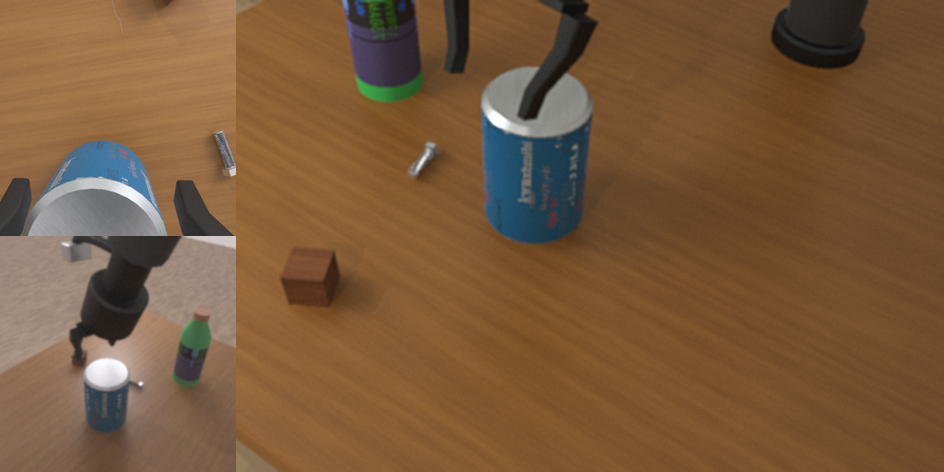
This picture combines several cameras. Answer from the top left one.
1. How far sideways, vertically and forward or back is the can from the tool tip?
The move is 3 mm to the left, 15 mm down and 14 mm forward.
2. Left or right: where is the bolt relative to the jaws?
Right, judging by the image.
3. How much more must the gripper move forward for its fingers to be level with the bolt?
Looks like 103 mm.
